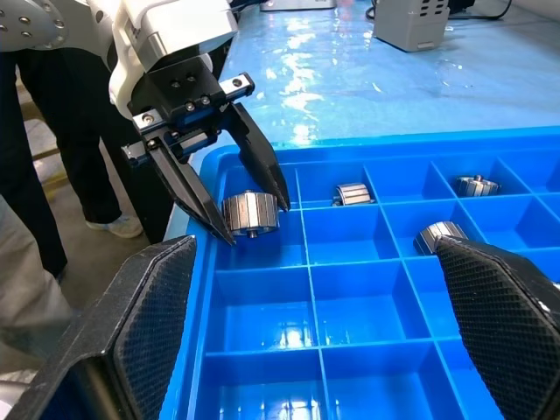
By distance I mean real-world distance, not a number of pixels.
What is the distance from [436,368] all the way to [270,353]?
0.249ft

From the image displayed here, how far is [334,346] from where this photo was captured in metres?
0.157

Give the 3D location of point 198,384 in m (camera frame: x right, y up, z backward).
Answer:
(-0.031, -0.071, -0.142)

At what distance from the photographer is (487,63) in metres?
0.540

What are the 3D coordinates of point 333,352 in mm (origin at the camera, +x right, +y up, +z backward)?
(28, -64, -159)

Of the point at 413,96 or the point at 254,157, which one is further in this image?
the point at 413,96

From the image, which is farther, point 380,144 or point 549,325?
point 380,144

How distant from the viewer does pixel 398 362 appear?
0.169 metres

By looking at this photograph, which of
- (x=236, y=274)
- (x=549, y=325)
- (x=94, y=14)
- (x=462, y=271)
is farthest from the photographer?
(x=94, y=14)

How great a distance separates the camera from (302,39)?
694 millimetres

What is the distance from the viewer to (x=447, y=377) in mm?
147

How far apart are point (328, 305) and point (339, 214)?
0.203ft

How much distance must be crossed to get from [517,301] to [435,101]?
0.439 metres

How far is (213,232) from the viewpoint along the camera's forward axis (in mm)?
198

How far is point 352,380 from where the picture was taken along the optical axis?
175 mm

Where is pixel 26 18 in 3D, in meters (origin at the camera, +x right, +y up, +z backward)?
(-0.172, 0.135, -0.239)

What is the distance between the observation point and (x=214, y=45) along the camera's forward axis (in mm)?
173

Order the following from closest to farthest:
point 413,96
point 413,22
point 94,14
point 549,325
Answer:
1. point 549,325
2. point 94,14
3. point 413,96
4. point 413,22

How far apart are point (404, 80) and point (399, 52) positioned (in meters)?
0.136

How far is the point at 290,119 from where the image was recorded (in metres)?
0.426

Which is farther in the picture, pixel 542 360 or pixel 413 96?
pixel 413 96

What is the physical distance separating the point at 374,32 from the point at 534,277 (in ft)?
2.382

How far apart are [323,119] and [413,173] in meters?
0.178
